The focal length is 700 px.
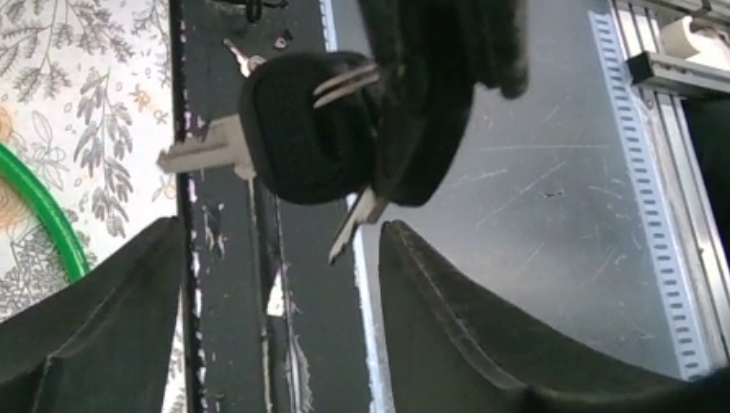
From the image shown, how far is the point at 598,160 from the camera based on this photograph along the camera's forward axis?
2.289 feet

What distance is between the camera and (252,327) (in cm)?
44.6

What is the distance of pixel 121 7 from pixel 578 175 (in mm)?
438

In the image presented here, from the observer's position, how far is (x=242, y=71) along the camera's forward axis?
1.595 ft

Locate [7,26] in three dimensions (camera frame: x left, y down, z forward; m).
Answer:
(0.218, -0.109, 0.398)

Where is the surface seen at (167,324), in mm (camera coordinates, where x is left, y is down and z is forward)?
(38, 23, 135)

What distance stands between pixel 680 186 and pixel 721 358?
172 millimetres

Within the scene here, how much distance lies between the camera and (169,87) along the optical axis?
0.45m

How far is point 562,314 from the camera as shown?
2.002 feet

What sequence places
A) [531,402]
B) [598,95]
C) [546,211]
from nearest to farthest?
[531,402] < [546,211] < [598,95]

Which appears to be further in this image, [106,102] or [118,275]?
[106,102]

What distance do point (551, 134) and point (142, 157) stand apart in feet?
1.28

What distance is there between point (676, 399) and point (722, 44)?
0.98 m

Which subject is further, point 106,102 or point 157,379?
point 106,102

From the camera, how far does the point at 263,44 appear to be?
0.50 m

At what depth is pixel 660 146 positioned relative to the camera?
30.30 inches

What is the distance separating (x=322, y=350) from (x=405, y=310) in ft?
1.17

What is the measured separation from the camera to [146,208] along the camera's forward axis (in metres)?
0.42

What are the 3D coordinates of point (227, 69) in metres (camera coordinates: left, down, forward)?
(0.097, -0.096, 0.481)

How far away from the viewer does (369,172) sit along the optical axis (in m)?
0.10

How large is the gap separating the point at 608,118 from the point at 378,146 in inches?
26.97

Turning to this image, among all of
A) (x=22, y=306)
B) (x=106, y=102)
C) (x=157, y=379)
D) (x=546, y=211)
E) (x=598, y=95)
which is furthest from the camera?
(x=598, y=95)

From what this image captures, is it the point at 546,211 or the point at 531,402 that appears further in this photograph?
the point at 546,211
